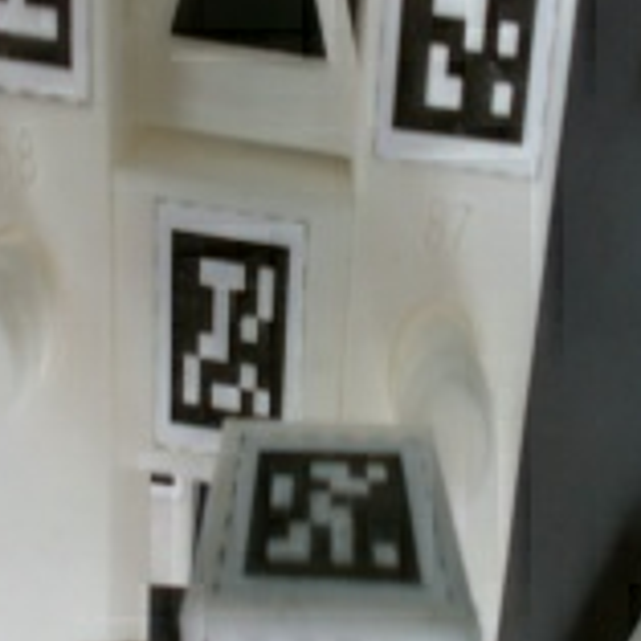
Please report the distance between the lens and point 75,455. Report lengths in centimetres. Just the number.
10.0

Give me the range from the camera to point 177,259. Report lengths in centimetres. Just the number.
9.7

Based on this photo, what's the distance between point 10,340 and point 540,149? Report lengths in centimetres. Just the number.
7.6

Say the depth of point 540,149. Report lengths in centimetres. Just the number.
9.8

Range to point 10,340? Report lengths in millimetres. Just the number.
83

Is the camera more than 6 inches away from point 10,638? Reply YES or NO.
NO

